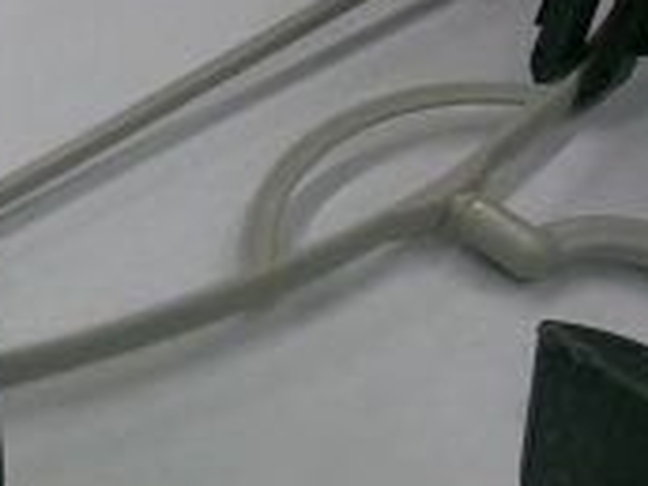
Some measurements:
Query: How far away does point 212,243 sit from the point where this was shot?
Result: 0.240 metres
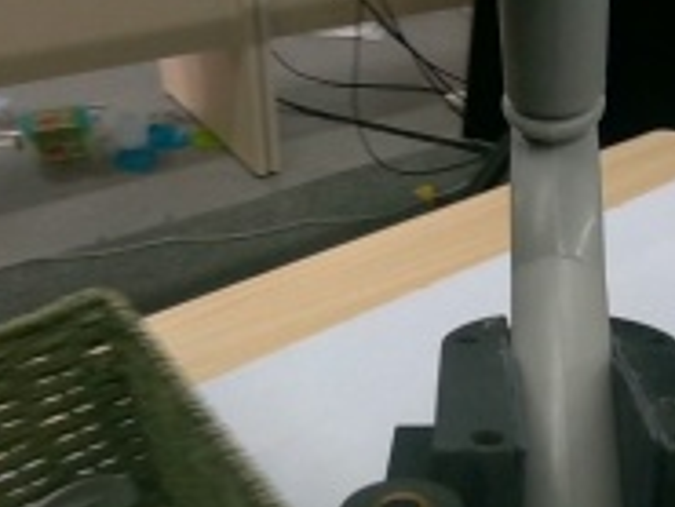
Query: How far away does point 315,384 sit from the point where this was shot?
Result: 0.464 metres
